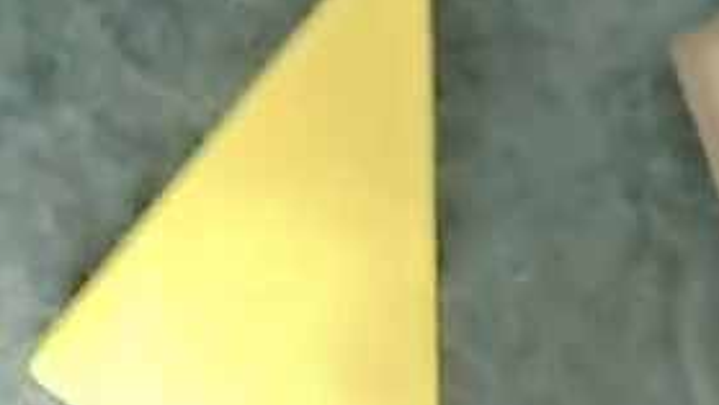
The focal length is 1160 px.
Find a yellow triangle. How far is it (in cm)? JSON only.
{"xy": [295, 297], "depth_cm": 14.8}
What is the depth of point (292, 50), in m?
0.14
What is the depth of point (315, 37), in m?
0.14
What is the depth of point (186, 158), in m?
0.16
